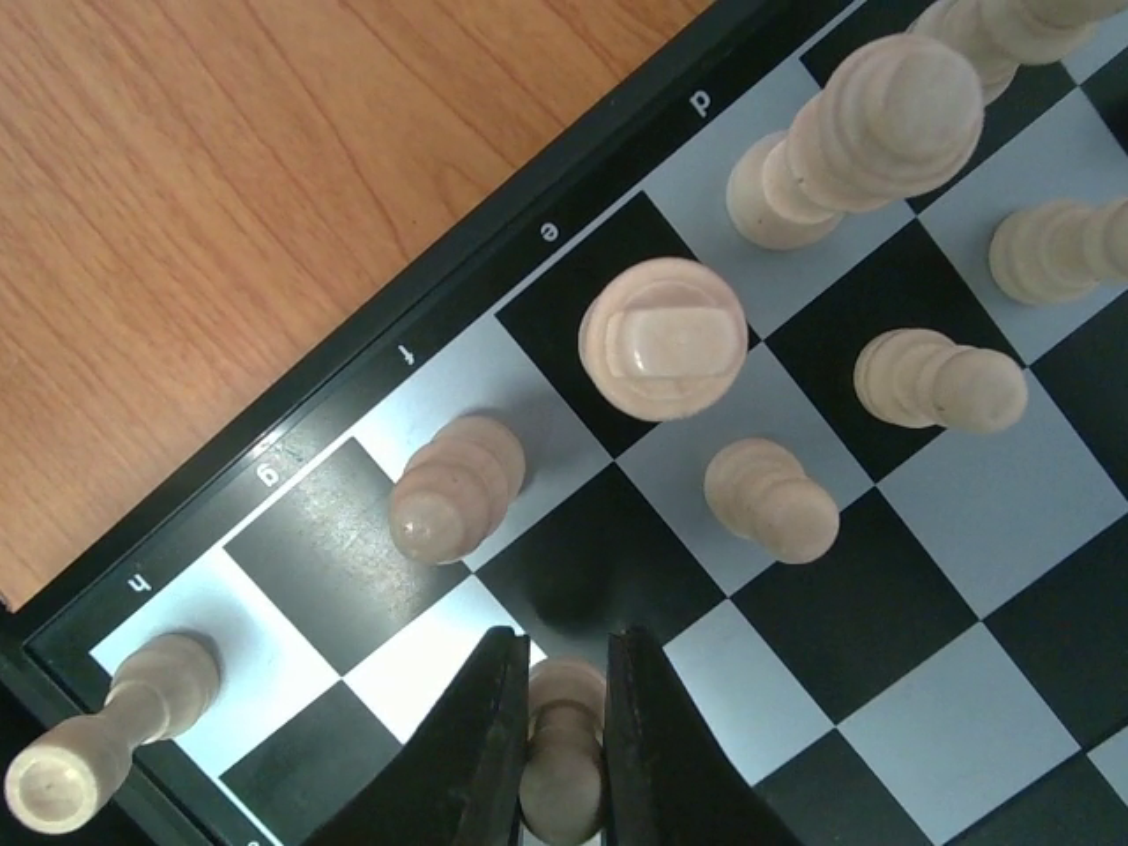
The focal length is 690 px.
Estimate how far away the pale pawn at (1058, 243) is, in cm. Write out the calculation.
True size ~ 1.5 cm
Opposite edges: (1057, 201), (1060, 302)
Size in pixels = sqrt((1060 - 1057)**2 + (302 - 201)**2) = 101 px
Distance from the camera = focal length * true size / size in pixels = 690 * 1.5 / 101 = 10.2 cm
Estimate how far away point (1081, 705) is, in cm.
12.2
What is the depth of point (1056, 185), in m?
0.110
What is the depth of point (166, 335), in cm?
13.3
